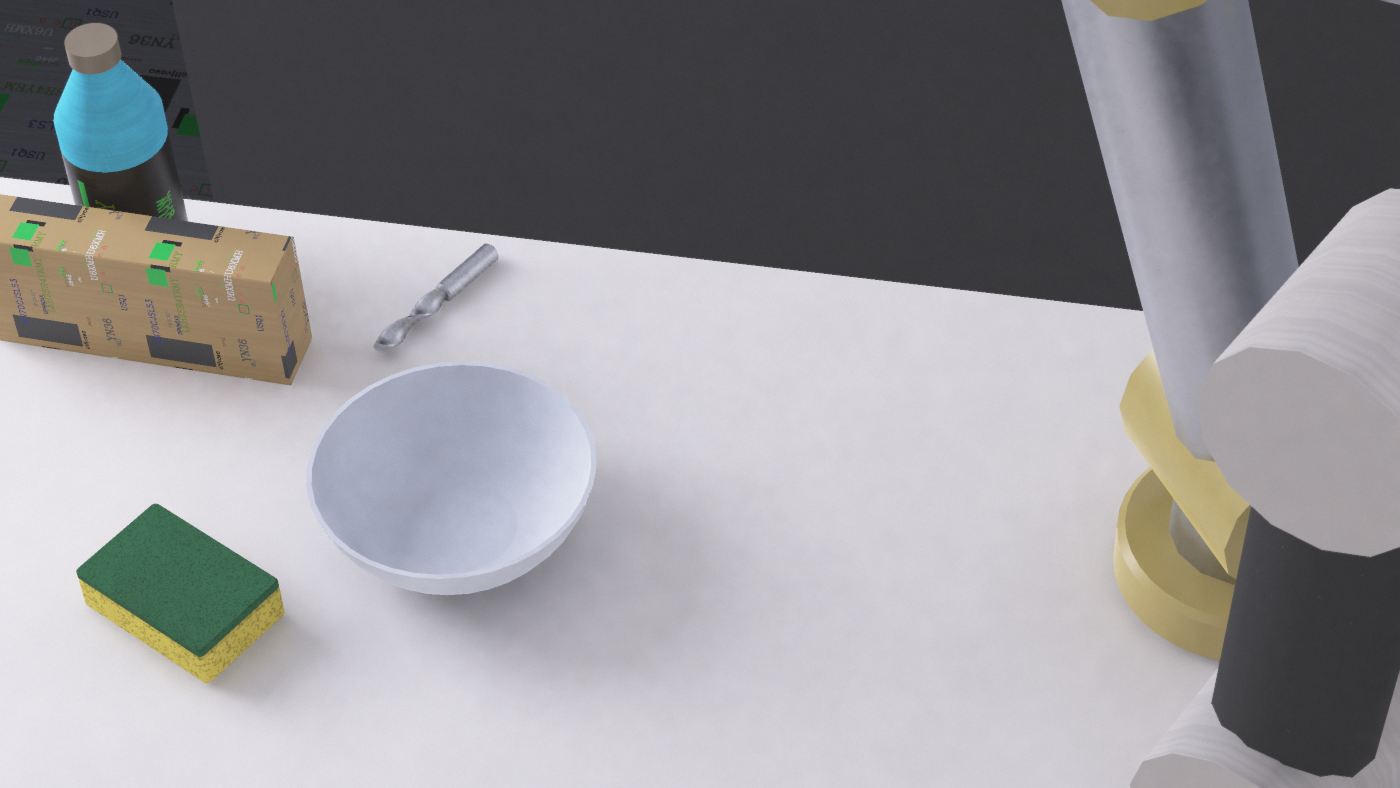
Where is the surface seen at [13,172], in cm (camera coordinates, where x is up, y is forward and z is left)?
(24.6, 315.6, 76.1)

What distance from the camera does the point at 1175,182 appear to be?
4.151 ft

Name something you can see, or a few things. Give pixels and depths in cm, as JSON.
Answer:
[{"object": "bottle", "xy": [114, 132], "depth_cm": 163.8}]

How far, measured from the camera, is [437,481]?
1.620 meters

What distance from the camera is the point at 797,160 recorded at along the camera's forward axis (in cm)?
215.4

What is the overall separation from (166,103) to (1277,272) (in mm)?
2104

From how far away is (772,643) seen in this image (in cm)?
154.0

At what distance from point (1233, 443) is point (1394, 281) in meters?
0.090

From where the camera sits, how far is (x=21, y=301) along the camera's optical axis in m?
1.681

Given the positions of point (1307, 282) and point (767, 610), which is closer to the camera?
point (1307, 282)

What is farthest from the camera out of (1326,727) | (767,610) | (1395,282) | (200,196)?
(200,196)

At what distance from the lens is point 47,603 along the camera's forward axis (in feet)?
5.162

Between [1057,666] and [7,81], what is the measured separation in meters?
2.061

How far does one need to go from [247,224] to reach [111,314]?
137 mm

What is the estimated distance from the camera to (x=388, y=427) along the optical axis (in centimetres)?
161.5

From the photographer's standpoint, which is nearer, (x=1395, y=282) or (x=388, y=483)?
(x=1395, y=282)

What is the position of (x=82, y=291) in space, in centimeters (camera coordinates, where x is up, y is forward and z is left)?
(6.0, 166.2, 36.1)

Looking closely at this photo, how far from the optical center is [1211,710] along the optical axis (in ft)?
4.229
